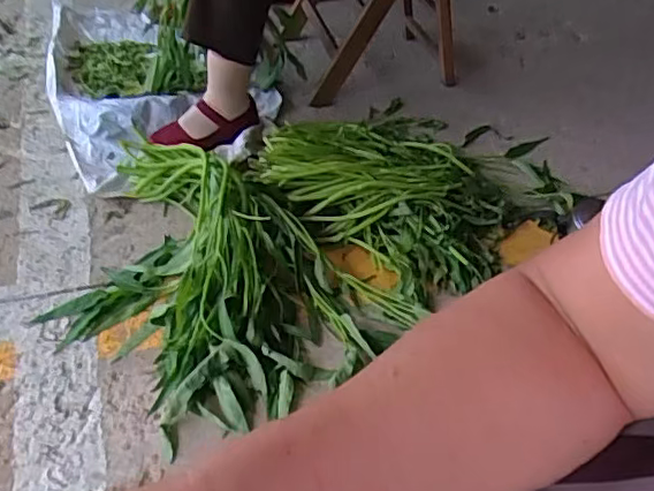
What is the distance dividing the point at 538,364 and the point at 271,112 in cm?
127.6

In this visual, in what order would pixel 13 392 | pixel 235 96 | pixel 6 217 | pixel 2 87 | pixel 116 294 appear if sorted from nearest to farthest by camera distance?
pixel 13 392
pixel 116 294
pixel 6 217
pixel 235 96
pixel 2 87

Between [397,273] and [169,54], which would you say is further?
[169,54]

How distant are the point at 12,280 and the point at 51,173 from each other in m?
0.287

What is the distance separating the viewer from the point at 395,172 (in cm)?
118.4

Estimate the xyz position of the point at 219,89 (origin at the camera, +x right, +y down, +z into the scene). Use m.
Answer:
(-0.214, -0.310, 1.303)

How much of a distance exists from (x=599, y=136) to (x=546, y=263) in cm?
126.2

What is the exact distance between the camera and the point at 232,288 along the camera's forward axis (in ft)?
3.237

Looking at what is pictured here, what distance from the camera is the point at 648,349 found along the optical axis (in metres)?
0.299

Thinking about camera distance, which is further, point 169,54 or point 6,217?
point 169,54

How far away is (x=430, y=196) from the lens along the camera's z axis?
3.794 feet

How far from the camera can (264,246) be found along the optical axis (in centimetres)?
104.0

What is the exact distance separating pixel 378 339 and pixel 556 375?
697mm

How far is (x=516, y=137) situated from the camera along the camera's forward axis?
1461 millimetres

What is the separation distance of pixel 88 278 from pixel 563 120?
3.627 ft

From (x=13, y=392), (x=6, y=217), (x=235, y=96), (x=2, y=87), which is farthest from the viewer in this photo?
(x=2, y=87)

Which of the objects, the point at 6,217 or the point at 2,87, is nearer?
the point at 6,217

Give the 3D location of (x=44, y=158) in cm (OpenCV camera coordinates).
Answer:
(-55.7, -17.1, 128.8)

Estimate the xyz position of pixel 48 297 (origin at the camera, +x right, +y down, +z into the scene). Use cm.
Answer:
(-43.3, 8.2, 101.9)

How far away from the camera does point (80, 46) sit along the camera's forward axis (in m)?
1.638

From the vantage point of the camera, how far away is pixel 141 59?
162.9 centimetres

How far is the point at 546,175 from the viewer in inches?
53.30

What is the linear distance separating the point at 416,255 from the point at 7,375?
644mm
